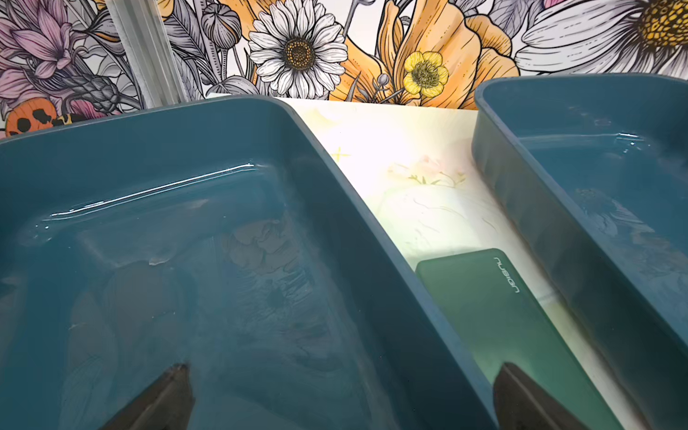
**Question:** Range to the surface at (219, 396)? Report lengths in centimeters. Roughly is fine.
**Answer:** 18 cm

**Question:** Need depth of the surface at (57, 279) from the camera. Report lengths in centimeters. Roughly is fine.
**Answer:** 22 cm

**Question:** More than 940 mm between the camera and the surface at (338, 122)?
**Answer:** no

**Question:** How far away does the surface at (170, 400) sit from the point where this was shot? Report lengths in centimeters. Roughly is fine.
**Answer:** 8 cm

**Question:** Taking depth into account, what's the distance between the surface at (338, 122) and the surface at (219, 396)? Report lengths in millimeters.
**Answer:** 295 mm

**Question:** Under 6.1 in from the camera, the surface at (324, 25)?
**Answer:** no

